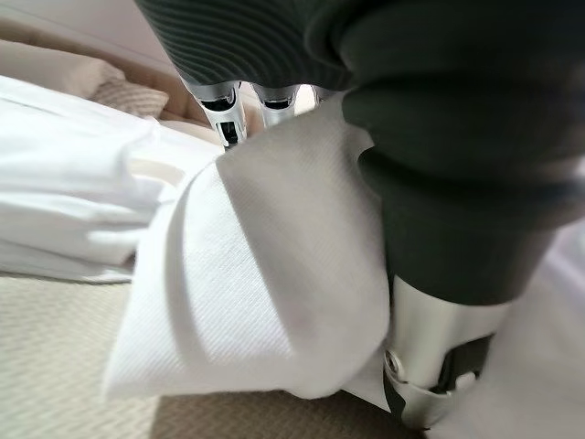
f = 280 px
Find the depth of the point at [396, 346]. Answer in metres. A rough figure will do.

About 0.08 m.

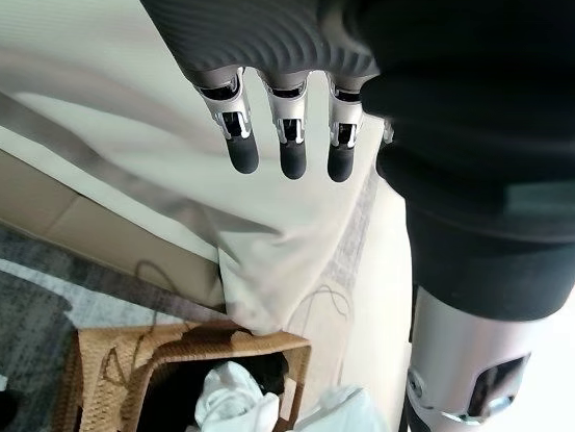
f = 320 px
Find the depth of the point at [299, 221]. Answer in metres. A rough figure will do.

About 0.40 m.

